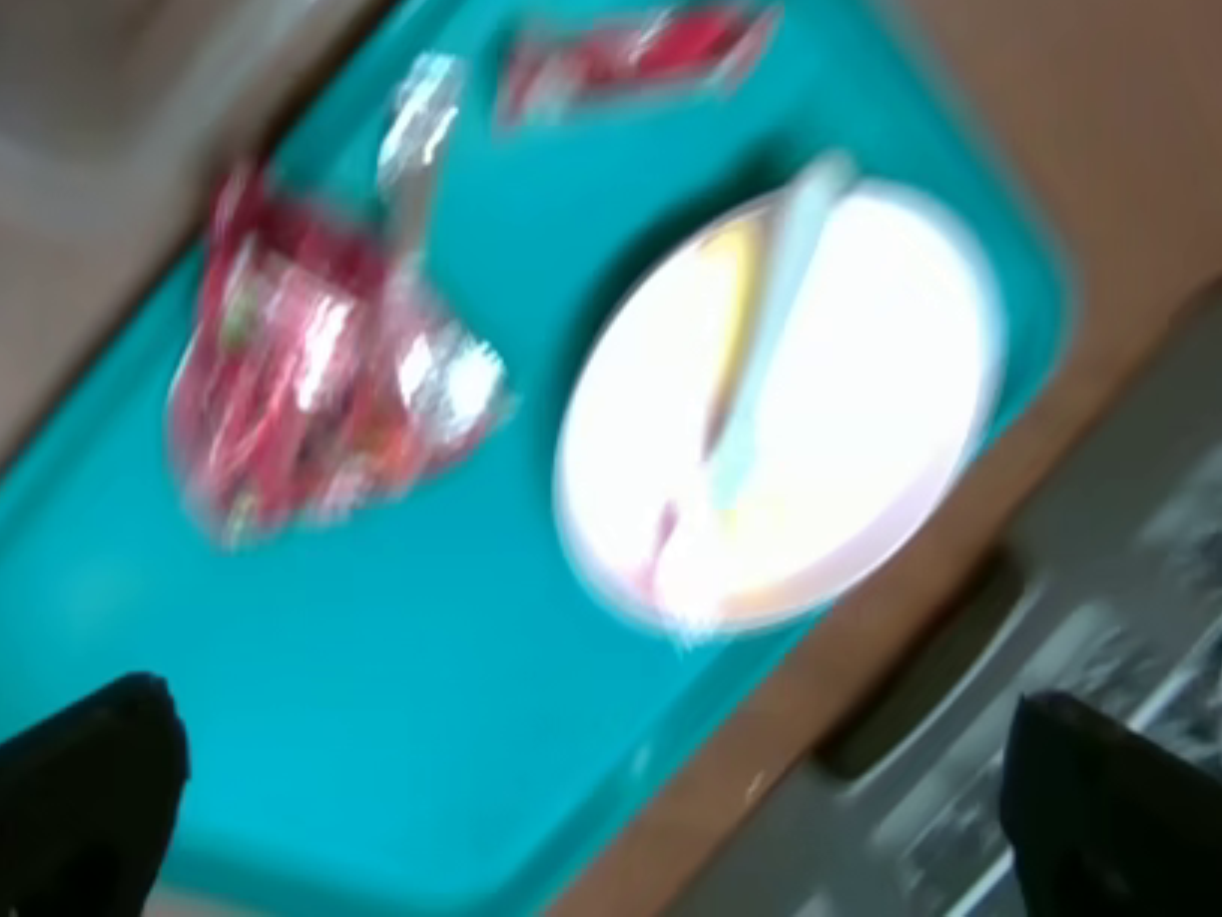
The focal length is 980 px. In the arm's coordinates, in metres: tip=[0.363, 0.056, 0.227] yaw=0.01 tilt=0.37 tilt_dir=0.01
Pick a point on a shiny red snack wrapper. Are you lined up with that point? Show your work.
Shiny red snack wrapper: pixel (336, 394)
Going straight down, the gripper lands at: (315, 175)
Offset right in the picture ≈ -0.004 m
Offset up in the picture ≈ -0.060 m
Picture right, in the arm's axes = (cos(yaw), sin(yaw)) = (cos(0.01), sin(0.01)) = (1.000, 0.010)
Picture up, in the arm's axes = (-sin(yaw), cos(yaw)) = (-0.010, 1.000)
Move = offset right × picture right + offset up × picture up = -0.004 × (1.000, 0.010) + (-0.060) × (-0.010, 1.000) = (-0.003, -0.060) m
Goal = tip + move = (0.363, 0.056) + (-0.003, -0.060) = (0.360, -0.004) m
Length of the move = √((-0.003)² + (-0.060)²) = 0.060 m
Lined up (within 0.02 m)? 0.060 ≥ 0.02, so no
